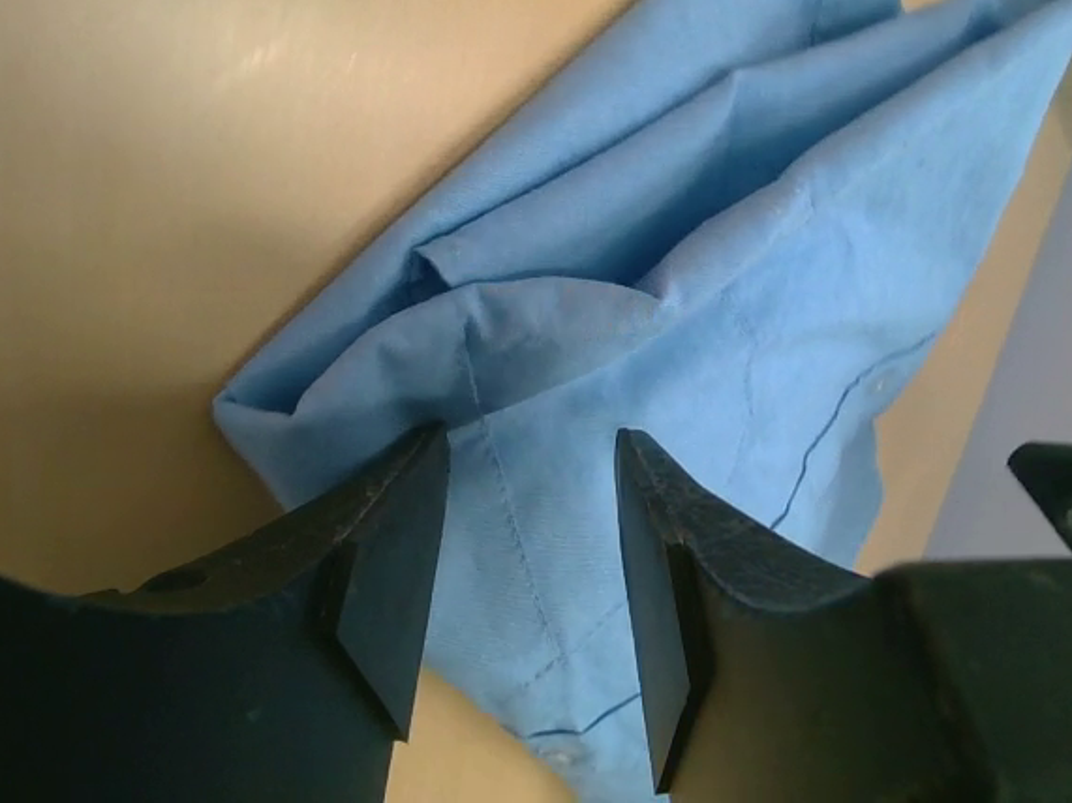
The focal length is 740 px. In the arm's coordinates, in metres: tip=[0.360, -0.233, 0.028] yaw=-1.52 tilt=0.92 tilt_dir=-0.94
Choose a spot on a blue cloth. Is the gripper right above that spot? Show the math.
Blue cloth: pixel (712, 248)
Spot straight below the gripper: (512, 429)
Gap right in the image ~ 0.049 m
Gap up in the image ~ 0.031 m
Image right, in the arm's axes = (cos(yaw), sin(yaw)) = (cos(-1.52), sin(-1.52)) = (0.051, -0.999)
Image up, in the arm's axes = (-sin(yaw), cos(yaw)) = (0.999, 0.051)
Move = gap right * image right + gap up * image up = 0.049 * (0.051, -0.999) + 0.031 * (0.999, 0.051) = (0.033, -0.047) m
New position = tip + move = (0.360, -0.233) + (0.033, -0.047) = (0.393, -0.280) m
Length of the move = sqrt(0.033**2 + (-0.047)**2) = 0.057 m
Lined up (within 0.02 m)? 0.057 >= 0.02, so no
